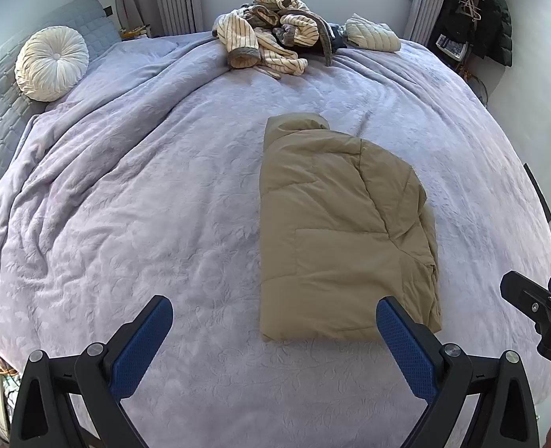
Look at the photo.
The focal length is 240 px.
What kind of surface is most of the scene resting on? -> Things are resting on a bed with a soft, pale lavender-grey cover.
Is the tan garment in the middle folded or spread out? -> It is folded into a compact bundle.
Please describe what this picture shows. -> A two-jawed gripper with blue pads reaches over a bed where a folded tan garment lies, with a round cream cushion at the left and a pile of striped and dark fabric at the far edge.
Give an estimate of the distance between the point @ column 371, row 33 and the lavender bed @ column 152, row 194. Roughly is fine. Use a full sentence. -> Taking depth into account, the point @ column 371, row 33 and the lavender bed @ column 152, row 194 are 49 in apart.
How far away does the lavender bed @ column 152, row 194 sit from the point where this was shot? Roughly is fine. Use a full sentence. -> The depth of the lavender bed @ column 152, row 194 is 20 in.
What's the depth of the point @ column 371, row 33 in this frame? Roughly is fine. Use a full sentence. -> In camera coordinates, the point @ column 371, row 33 has a depth of 35 in.
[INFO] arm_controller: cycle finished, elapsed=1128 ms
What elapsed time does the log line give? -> The log line gives an elapsed time of 1128 ms.
